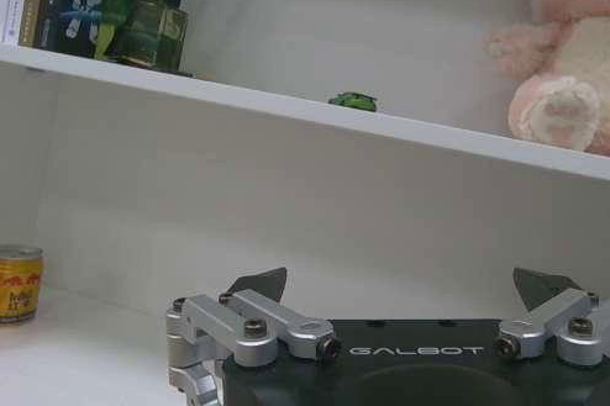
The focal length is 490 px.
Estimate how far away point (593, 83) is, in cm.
47.6
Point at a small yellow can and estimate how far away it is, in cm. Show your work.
Pixel: (10, 284)
Endpoints: (6, 322), (17, 244)
Size in pixels = √((17 - 6)² + (322 - 244)²) = 79 px
Actual size ≈ 9.8 cm
Depth = focal length × actual size / size in pixels = 490 × 9.8 / 79 = 60.8 cm
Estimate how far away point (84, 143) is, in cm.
74.2
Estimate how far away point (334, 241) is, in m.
0.679
